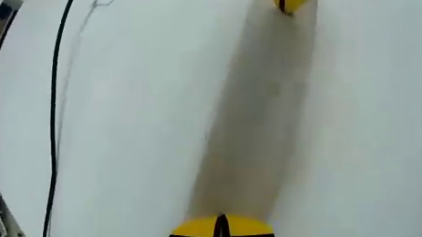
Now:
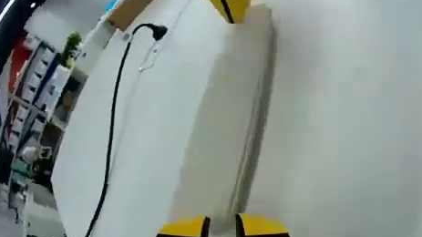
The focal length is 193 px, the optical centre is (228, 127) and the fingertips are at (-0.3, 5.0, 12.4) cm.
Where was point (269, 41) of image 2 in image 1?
[311, 39]
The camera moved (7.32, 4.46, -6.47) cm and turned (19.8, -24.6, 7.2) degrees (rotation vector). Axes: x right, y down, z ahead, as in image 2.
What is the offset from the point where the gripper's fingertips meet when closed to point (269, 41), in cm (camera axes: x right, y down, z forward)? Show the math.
Same point in image 1: (311, 39)
Lens distortion: large, but it has little effect on this depth
With the camera's turn undone = (311, 39) rotated by (-19.8, 24.6, -7.2) degrees = (409, 80)
Parallax in x = 409 - 269 = 140 px
Pixels from centre = 409 - 228 = 181 px
Depth = (focal length * move right - pixels from centre * move ahead) / parallax = (193 * 7.32 - 181 * (-6.47)) / 140 = (1412.76 - (-1171.07)) / 140 = 2583.83 / 140 = 18.5 cm
Right of the camera ≈ 4.3 cm
Down from the camera ≈ -9.0 cm
Offset = (right, down, depth) - fingertips = (4.3, -9.0, 18.5) - (-0.3, 5.0, 12.4) = (4.6, -14.0, 6.1) cm
Between the fingers? no
